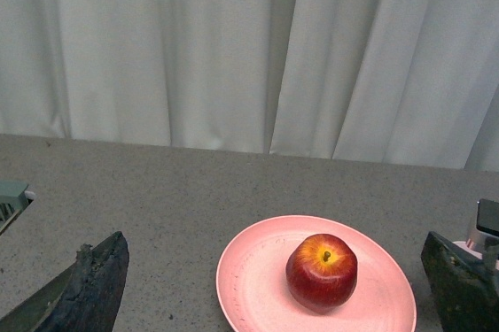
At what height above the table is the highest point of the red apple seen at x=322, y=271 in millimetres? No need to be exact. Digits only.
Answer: 81
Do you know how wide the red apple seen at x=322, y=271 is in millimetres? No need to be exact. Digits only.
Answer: 75
